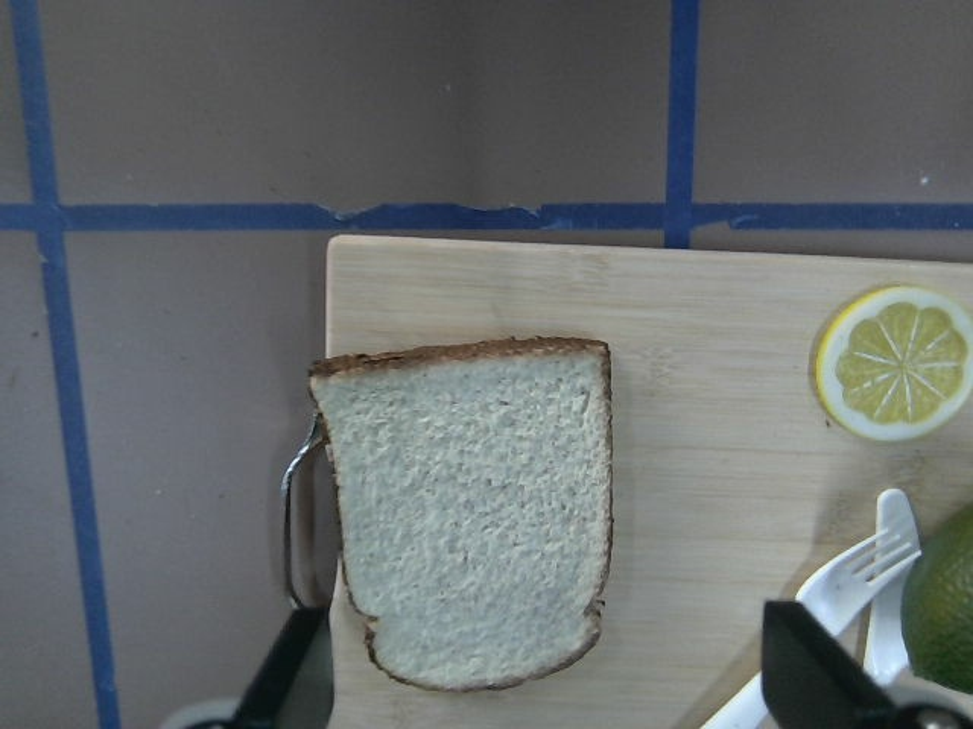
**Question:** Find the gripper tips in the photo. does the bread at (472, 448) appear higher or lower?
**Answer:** In the photo, the bread at (472, 448) appears higher than the gripper tips.

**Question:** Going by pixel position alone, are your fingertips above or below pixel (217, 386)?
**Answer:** In the image, the fingertips are below pixel (217, 386).

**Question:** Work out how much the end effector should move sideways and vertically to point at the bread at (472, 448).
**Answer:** Shift 1.8 centimetres to the left and 2.1 centimetres up.

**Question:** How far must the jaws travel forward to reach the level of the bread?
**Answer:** The bread is 7.8 centimetres ahead.

